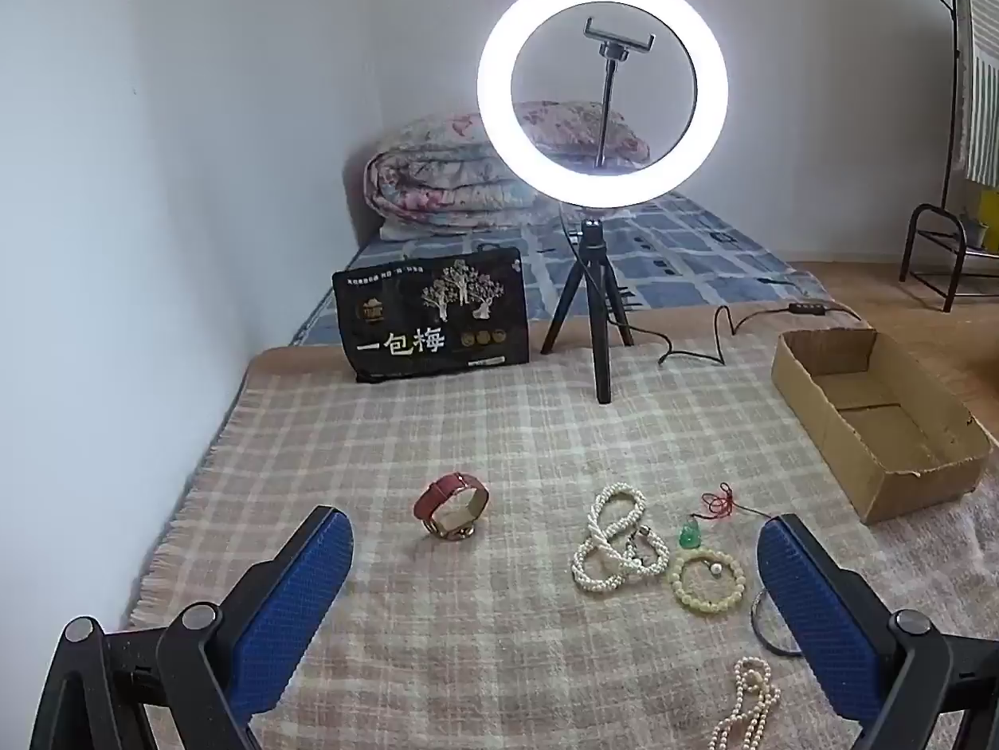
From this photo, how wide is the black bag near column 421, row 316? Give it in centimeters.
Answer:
14.6 cm
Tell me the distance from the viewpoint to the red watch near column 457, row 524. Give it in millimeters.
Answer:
403 mm
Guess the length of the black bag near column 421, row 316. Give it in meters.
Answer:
0.236 m
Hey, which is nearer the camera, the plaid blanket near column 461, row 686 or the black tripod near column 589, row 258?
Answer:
The plaid blanket
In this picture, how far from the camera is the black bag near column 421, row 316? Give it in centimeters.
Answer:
58.9 cm
